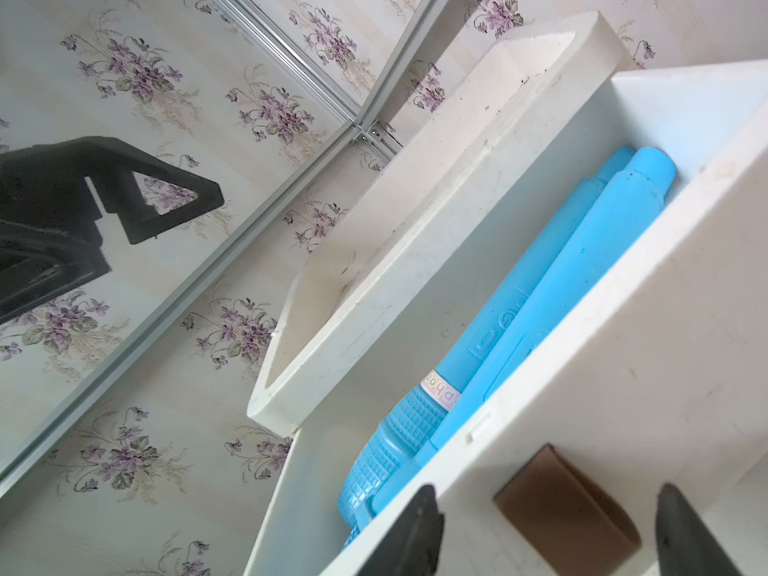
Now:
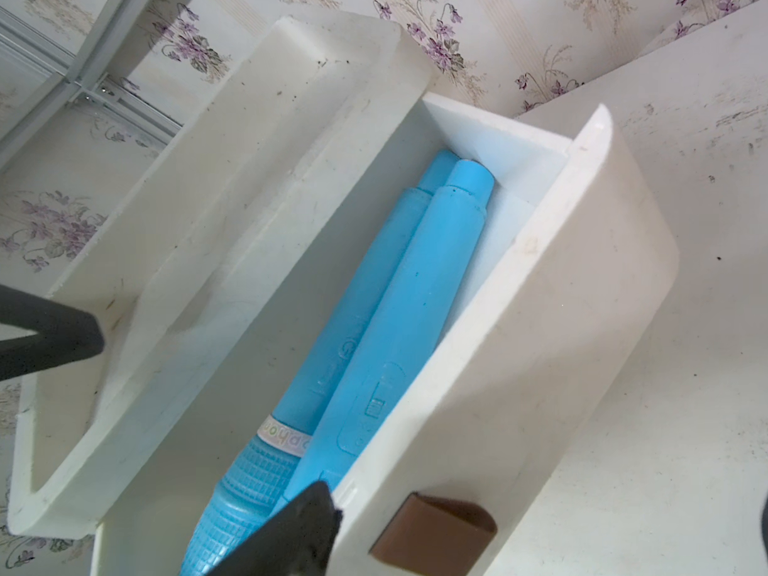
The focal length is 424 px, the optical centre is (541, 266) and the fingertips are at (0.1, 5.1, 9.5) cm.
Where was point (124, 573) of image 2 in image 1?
[302, 484]
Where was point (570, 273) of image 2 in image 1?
out of view
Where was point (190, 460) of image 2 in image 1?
[365, 397]
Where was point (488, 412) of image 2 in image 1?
[647, 375]
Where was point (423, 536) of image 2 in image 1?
[553, 506]
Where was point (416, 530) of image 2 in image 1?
[546, 494]
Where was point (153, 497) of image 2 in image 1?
[335, 423]
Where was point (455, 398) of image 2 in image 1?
[610, 336]
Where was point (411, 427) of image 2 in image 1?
[557, 360]
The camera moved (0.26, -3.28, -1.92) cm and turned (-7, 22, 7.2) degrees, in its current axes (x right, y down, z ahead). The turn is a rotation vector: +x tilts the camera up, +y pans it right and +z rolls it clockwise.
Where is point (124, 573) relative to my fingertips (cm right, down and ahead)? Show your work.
Match in image 1: (302, 484)
Lens distortion: small, but non-square pixels can throw off triangulation
Estimated depth ≈ 18.2 cm
Right of the camera ≈ -18.0 cm
Down from the camera ≈ 12.3 cm
Offset = (right, down, depth) - fingertips = (-18.0, 12.3, 18.2) - (0.1, 5.1, 9.5) = (-18.1, 7.2, 8.7) cm
Would closing now pinch that exact spot? no
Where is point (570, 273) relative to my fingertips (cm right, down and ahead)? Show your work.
Match in image 1: out of view, so can't triangulate
Estimated depth ≈ 14.2 cm
Right of the camera = (x - centre x) × depth / focal length = (570 - 541) × 14.2 / 424 = 1.0 cm
Down from the camera = (y - centre y) × depth / focal length = (273 - 266) × 14.2 / 424 = 0.2 cm
Offset = (right, down, depth) - fingertips = (1.0, 0.2, 14.2) - (0.1, 5.1, 9.5) = (0.9, -4.9, 4.7) cm
Would closing now pinch that exact spot? no
